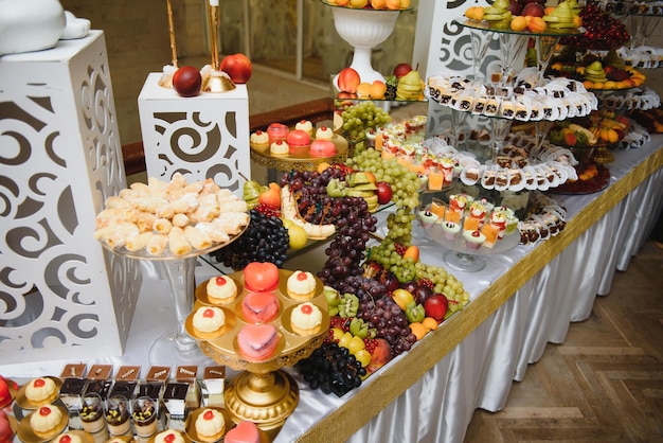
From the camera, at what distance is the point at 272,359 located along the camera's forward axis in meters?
0.90

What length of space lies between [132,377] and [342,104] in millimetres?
1117

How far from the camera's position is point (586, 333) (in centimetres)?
264

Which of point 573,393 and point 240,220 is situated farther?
point 573,393

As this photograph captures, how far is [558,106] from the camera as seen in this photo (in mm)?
1615

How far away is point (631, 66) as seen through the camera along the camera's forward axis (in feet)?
8.76

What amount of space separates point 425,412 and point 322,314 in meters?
0.81

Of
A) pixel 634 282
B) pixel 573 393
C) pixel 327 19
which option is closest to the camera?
pixel 573 393

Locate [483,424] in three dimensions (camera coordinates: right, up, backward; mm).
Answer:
(605, -808, -2064)

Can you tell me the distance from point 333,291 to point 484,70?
120cm

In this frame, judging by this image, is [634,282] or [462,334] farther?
[634,282]

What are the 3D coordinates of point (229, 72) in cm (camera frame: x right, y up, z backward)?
(-28, 41, -143)

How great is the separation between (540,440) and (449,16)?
165 centimetres

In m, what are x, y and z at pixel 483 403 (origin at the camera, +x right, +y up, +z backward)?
(0.61, -0.73, -2.09)

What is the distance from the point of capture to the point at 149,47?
600 cm

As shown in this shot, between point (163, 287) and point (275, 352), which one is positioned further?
point (163, 287)

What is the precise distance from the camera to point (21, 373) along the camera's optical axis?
3.75 feet

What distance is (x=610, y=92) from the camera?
99.3 inches

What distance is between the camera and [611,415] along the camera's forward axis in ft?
7.06

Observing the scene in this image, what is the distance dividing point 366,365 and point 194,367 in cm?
38

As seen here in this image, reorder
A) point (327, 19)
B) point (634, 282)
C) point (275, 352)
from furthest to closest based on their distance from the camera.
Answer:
point (327, 19), point (634, 282), point (275, 352)

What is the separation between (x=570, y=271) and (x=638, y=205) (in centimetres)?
97

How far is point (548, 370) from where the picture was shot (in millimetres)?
2375
